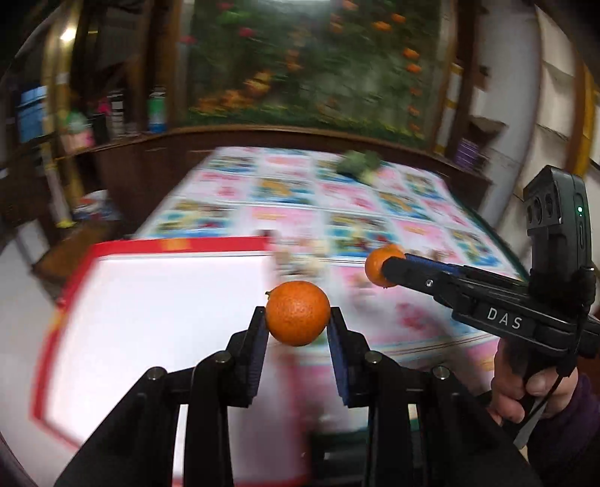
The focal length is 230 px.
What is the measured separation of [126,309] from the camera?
20.0cm

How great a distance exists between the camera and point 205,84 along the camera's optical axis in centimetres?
107.7

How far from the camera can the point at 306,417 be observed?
0.523 feet

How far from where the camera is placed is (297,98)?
119.6 cm

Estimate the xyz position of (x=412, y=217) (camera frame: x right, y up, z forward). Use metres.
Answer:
(0.255, 0.080, 0.466)

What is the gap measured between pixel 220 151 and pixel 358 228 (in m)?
0.524

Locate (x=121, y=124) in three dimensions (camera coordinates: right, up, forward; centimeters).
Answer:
(-130.1, 95.6, 112.8)

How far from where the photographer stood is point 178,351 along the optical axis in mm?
183

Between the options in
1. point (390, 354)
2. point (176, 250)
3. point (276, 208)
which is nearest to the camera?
point (390, 354)

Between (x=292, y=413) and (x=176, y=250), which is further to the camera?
(x=176, y=250)

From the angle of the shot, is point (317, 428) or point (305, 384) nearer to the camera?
point (317, 428)

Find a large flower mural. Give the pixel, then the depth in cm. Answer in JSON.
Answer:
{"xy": [315, 60], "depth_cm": 102.3}

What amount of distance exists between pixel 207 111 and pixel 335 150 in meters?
0.857

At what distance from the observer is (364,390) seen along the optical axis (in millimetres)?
66

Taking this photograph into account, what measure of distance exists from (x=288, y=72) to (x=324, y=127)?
0.429 metres

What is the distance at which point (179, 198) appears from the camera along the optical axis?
1.328 feet

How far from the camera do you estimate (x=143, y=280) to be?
237mm

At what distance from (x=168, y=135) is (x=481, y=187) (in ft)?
7.313
